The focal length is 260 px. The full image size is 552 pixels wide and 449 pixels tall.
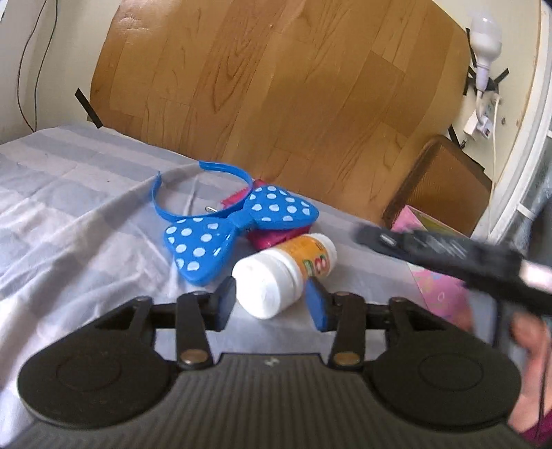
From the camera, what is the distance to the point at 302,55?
14.72 inches

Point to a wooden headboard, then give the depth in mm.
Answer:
(276,86), 405 mm

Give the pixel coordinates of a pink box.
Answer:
(438, 280)

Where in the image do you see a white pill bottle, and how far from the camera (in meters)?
(281, 273), 0.185 meters

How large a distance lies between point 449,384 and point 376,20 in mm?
530

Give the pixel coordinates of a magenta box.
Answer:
(273,238)

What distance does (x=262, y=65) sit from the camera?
38.3 centimetres

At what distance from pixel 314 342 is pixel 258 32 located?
454 millimetres

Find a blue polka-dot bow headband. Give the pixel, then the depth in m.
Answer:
[238, 225], 0.227 m

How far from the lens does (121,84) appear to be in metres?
0.382

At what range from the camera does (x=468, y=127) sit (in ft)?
1.440

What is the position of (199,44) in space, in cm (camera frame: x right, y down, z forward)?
(-12.4, -31.2, 35.8)

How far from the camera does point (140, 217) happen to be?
0.818ft

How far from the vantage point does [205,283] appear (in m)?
0.184

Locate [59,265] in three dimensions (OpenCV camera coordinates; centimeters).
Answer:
(-16.9, 3.4, 15.3)

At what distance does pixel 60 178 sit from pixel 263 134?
0.345 meters

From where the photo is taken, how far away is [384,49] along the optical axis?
1.195 ft

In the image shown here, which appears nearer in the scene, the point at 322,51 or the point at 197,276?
the point at 197,276

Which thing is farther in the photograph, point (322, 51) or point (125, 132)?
point (125, 132)

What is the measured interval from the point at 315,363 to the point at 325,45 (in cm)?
46.9

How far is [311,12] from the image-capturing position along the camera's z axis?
1.089 ft

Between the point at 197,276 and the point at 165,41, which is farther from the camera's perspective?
the point at 165,41
